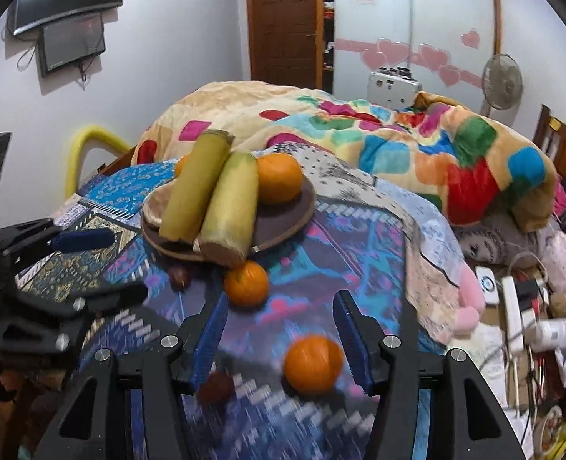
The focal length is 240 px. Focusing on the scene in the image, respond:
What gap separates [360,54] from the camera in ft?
4.72

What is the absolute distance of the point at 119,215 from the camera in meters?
0.27

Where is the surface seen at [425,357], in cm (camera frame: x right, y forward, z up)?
(5.2, 6.6, -4.6)

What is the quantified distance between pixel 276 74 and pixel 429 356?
2828mm

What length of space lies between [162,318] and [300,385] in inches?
4.53

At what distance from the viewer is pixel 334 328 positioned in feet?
0.51

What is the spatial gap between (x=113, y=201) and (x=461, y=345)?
608 mm

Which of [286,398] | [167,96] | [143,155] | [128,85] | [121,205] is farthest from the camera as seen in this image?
[167,96]

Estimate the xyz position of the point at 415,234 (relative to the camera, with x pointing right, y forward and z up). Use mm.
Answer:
(205, 328, -5)

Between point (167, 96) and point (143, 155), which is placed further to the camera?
point (167, 96)

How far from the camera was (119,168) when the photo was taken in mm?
650

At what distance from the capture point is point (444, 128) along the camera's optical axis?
1.759 feet

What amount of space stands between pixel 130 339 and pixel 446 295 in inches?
17.89

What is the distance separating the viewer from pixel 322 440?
96 millimetres

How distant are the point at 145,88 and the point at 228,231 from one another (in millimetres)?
1673

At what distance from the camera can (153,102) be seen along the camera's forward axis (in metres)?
1.31

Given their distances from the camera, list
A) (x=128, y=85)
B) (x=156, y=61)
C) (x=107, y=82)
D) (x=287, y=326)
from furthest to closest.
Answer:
(x=156, y=61)
(x=128, y=85)
(x=107, y=82)
(x=287, y=326)

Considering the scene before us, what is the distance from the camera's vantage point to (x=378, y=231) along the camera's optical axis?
0.23 metres

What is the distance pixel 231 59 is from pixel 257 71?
1.229ft

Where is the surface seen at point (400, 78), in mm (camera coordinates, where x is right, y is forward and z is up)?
(788, 1208, 1014)

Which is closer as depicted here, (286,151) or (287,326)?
(287,326)

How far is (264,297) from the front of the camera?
0.563 feet

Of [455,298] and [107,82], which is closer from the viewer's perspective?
[455,298]
